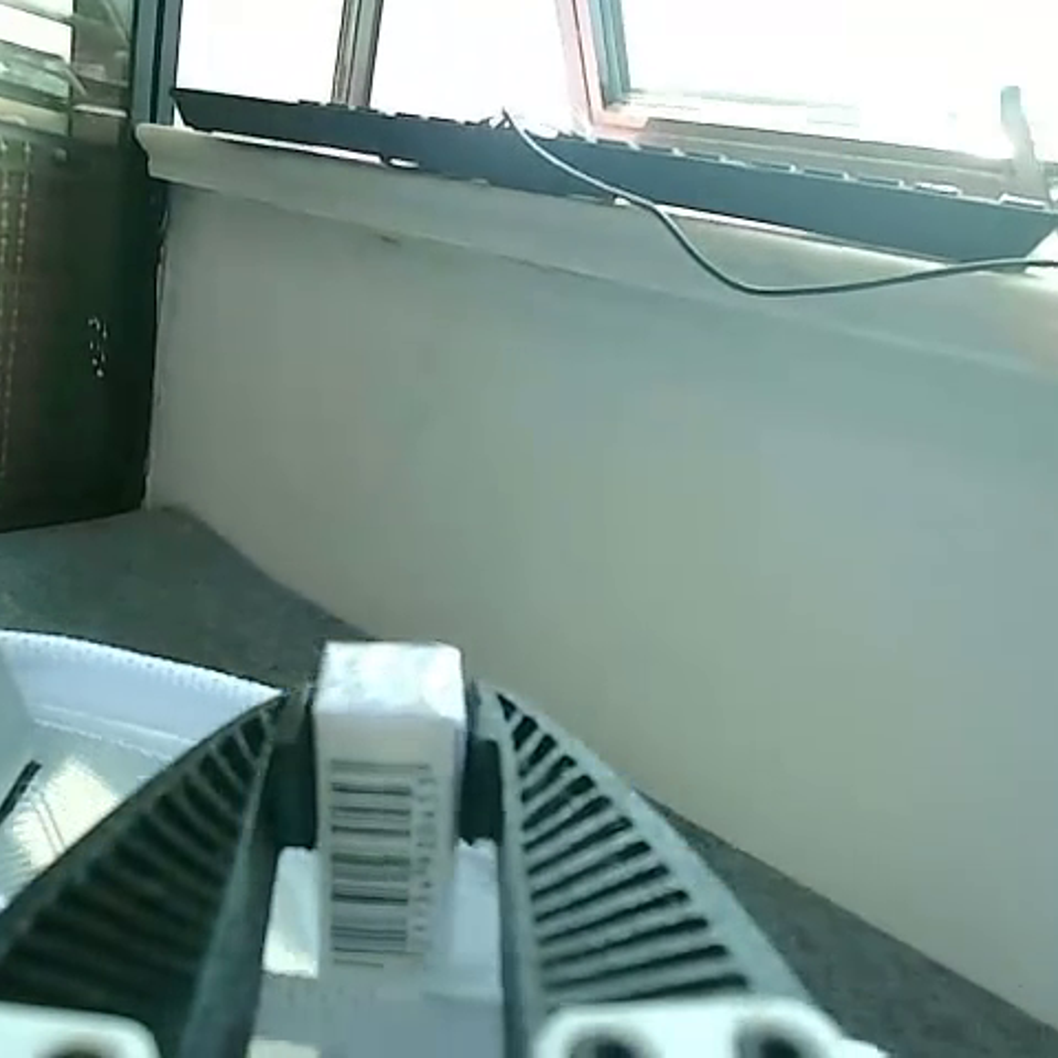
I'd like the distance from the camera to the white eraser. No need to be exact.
Somewhere near 5 inches.
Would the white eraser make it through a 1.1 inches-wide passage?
yes
